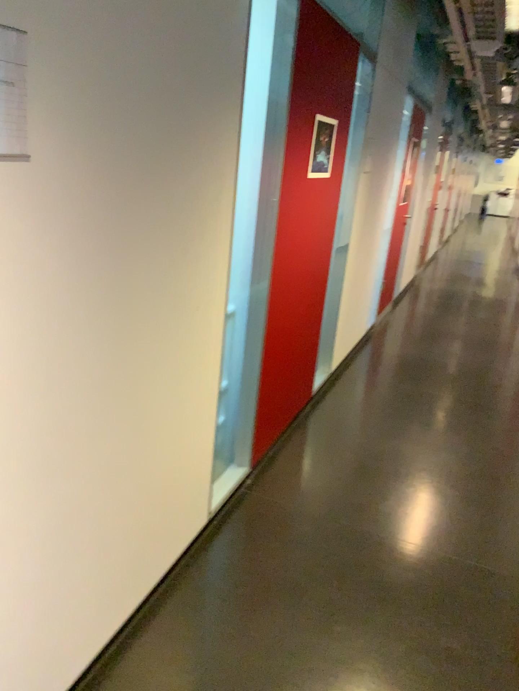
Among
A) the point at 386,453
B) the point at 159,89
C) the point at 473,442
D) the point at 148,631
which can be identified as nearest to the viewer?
the point at 159,89

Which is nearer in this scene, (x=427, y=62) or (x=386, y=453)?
(x=386, y=453)

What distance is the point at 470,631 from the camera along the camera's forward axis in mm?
2055

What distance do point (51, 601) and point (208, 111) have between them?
1.41 meters

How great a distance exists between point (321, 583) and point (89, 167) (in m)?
1.74

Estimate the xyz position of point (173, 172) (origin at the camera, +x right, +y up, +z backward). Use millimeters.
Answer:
(-233, 452, -1571)

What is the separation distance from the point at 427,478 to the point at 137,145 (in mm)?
2366

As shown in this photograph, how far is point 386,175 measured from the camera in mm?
3996

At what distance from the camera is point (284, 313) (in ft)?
8.86

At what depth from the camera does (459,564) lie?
2398 millimetres

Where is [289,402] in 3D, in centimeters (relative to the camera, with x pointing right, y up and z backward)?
(17, -37, -326)

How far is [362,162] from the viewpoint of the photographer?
12.1 ft

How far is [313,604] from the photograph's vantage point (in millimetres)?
2102

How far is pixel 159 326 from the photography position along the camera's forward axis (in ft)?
5.51

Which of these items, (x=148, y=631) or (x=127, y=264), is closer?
(x=127, y=264)

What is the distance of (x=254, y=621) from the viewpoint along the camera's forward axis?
200cm

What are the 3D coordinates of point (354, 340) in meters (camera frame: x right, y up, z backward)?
(0.79, -0.02, -4.73)

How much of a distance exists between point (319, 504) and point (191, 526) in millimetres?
716

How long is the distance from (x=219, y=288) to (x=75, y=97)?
2.92ft

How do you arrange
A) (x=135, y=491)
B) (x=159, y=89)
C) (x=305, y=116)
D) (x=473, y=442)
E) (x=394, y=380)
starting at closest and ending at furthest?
1. (x=159, y=89)
2. (x=135, y=491)
3. (x=305, y=116)
4. (x=473, y=442)
5. (x=394, y=380)

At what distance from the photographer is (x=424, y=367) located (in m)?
4.72

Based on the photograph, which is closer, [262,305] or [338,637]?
[338,637]

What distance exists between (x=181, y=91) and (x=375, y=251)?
294 centimetres
